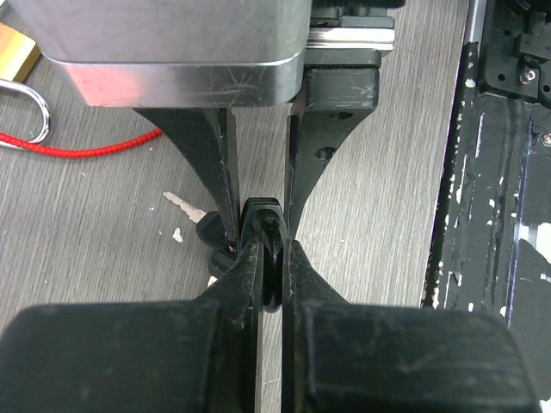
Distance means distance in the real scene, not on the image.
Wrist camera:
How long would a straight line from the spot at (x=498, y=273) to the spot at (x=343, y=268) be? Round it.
13 centimeters

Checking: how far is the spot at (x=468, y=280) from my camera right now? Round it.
26 centimeters

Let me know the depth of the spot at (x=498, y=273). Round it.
26 centimeters

